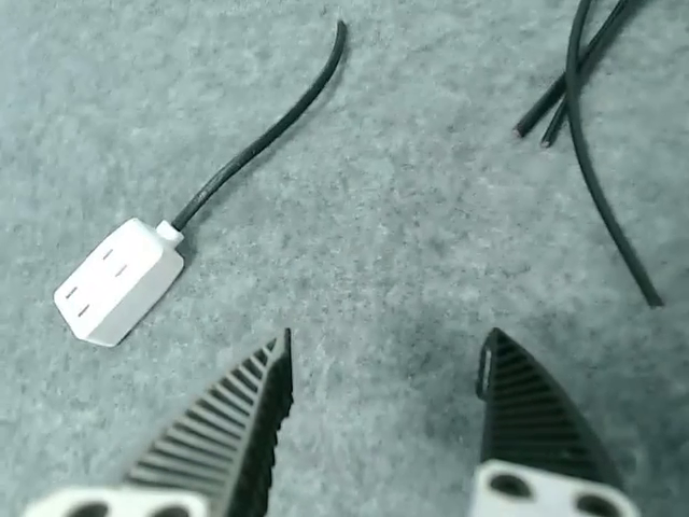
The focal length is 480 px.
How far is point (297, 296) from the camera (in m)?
0.186
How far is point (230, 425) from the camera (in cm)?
9.0
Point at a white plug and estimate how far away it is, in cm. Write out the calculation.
Position in the image: (125, 275)
Edge pixels: (73, 331), (171, 226)
Apparent size = sqrt((171 - 73)^2 + (331 - 226)^2) = 144 px
Physical size: about 5.7 cm
Depth = focal length * physical size / apparent size = 480 * 5.7 / 144 = 19.0 cm
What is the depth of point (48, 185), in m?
0.252
